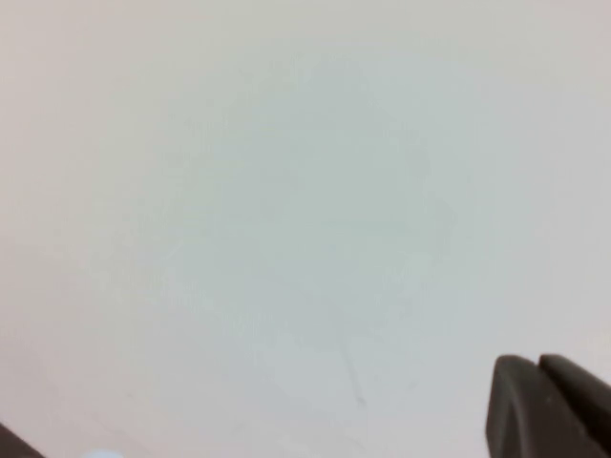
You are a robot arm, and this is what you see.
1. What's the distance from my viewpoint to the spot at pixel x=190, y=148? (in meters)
0.535 m.
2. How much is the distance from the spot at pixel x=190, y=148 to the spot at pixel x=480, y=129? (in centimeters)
25.6 cm.
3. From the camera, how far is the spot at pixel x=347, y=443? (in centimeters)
51.4 cm.
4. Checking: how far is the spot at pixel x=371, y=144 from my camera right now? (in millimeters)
470 mm.
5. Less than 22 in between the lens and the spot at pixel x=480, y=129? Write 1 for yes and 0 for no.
1
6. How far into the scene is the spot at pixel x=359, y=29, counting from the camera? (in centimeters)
46.2 cm.
